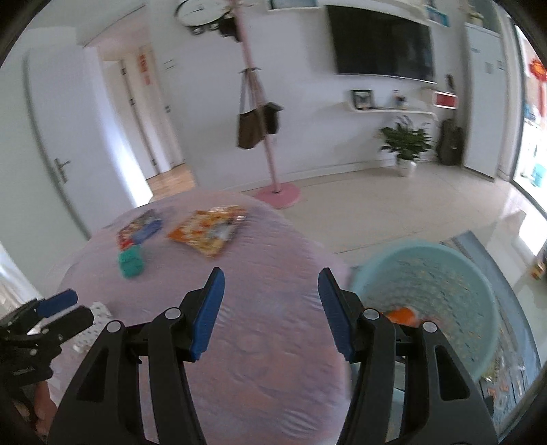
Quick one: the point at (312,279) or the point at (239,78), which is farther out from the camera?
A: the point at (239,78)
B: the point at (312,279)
A
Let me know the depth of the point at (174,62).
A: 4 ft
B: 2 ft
A
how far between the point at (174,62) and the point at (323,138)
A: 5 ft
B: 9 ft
A
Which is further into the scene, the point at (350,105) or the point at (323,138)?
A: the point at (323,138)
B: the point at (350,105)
A
